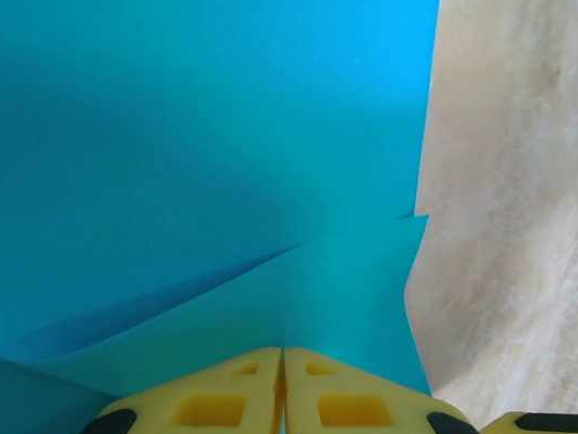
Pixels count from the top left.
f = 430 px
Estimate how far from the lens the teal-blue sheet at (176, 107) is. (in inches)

2.6 inches

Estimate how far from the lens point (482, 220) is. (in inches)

5.7 inches

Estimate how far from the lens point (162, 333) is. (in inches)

2.9 inches

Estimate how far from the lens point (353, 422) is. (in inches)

2.9 inches

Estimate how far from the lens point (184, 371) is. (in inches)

3.1 inches

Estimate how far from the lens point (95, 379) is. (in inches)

2.7 inches

